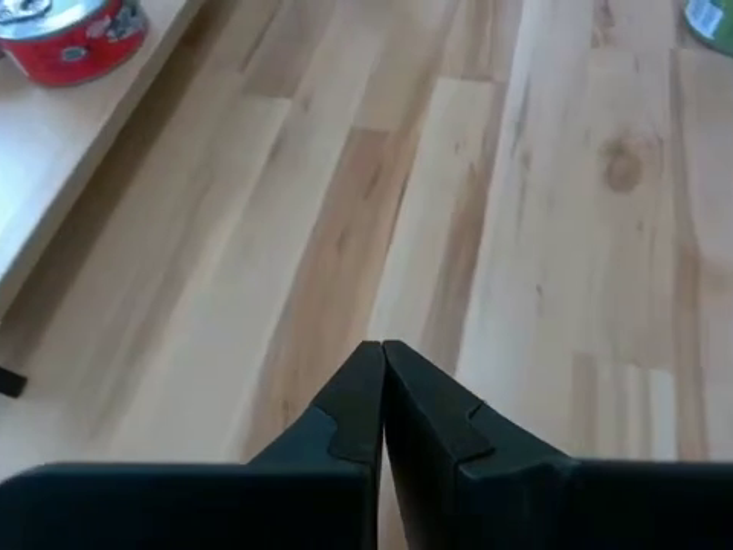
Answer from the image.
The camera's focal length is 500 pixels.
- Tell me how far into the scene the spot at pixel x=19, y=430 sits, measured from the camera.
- About 22.6 centimetres
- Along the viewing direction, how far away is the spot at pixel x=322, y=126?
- About 30.4 centimetres
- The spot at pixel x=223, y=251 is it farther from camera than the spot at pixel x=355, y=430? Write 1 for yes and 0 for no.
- 1
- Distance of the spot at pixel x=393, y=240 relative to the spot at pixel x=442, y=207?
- About 3.3 centimetres
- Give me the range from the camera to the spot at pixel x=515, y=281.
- About 24.0 centimetres
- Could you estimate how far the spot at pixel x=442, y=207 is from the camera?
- About 26.6 centimetres
